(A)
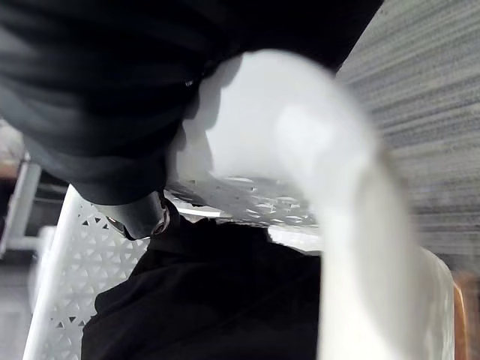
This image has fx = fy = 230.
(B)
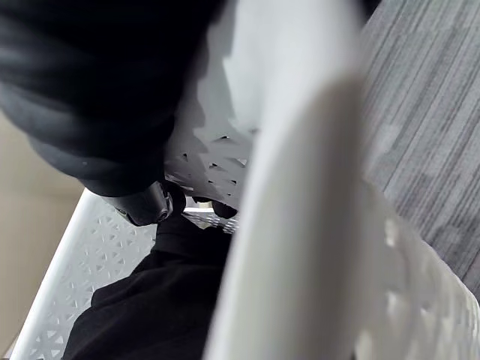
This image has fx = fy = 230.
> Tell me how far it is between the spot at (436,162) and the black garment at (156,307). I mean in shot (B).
Roughly 0.583 meters in a straight line.
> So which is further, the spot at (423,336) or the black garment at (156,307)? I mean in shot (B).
That would be the black garment at (156,307).
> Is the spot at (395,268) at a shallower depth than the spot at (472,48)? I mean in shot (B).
yes
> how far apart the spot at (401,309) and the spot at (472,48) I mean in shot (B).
Close to 0.681 meters.
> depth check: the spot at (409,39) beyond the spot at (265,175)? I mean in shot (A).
yes
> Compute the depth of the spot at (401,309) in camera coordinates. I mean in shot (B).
Estimated at 0.079 meters.
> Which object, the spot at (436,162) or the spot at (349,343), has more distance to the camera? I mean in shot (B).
The spot at (436,162) is the farther one.
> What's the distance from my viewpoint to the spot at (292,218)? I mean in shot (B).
About 0.060 meters from the camera.
